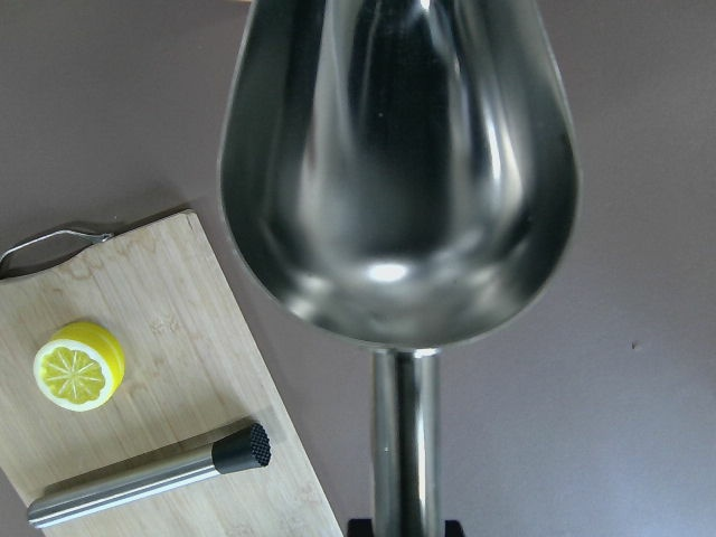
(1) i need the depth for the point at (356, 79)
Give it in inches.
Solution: The depth of the point at (356, 79) is 5.6 in.
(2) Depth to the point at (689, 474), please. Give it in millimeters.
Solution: The point at (689, 474) lies at roughly 417 mm from the camera.
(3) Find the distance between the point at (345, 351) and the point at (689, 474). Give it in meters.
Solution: Straight-line distance, the point at (345, 351) to the point at (689, 474): 0.298 m.
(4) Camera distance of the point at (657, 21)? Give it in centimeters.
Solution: Along the camera's viewing axis, the point at (657, 21) is 32.9 cm out.
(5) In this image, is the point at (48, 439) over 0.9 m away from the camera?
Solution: no
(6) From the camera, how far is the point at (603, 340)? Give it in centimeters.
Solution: The point at (603, 340) appears at a camera distance of 38.9 cm.
